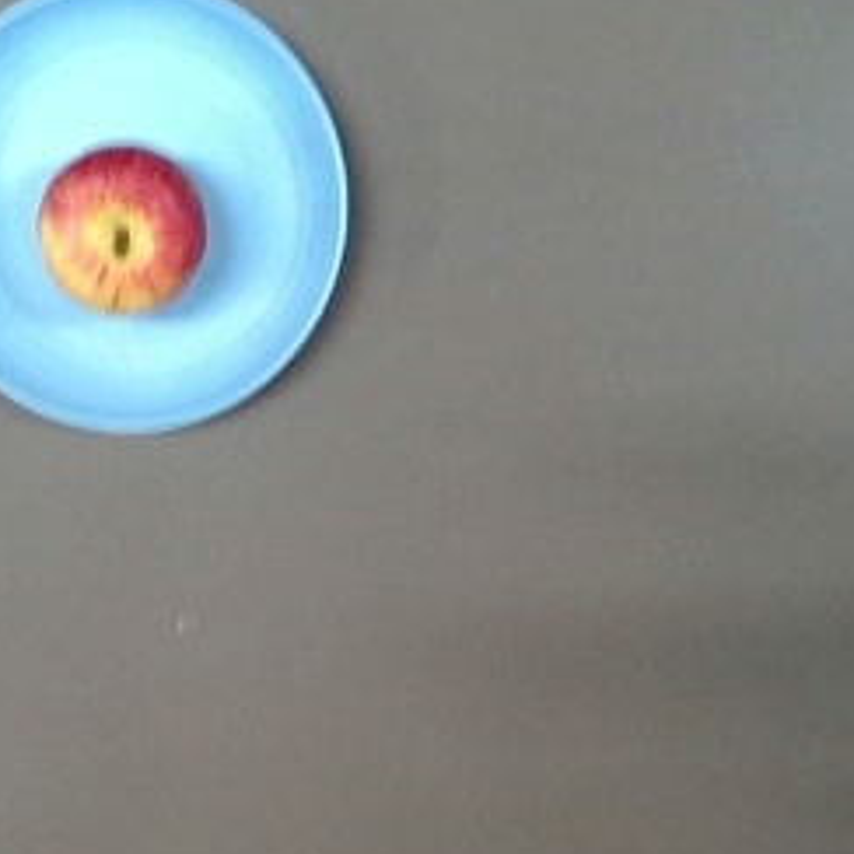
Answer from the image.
If a label said the blue plate seen at column 106, row 61 is shorter than the apple, would the label be inaccurate?
yes
Going by the picture, should the blue plate seen at column 106, row 61 be shifted left or right to make it more off-centre?
left
Which way must the camera pan, right or left, for the apple to arrive at the middle of the frame?
left
If claim one is that the blue plate seen at column 106, row 61 is narrower than the apple and claim two is that the blue plate seen at column 106, row 61 is wider than the apple, which is mistaken, claim one or claim two?
claim one
